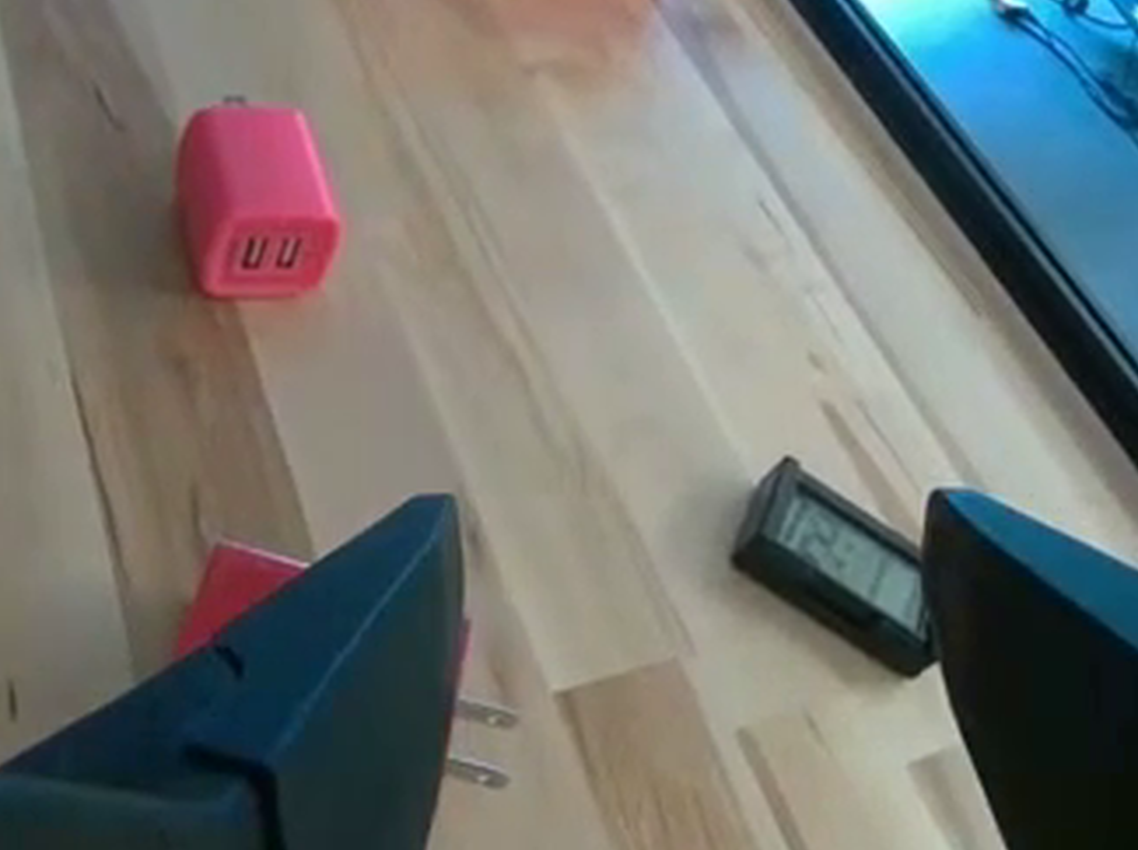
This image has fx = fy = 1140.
A gripper closing on the red charger needs an opening of about 1.7 inches.
In camera coordinates, the red charger has a depth of 11.1 inches.
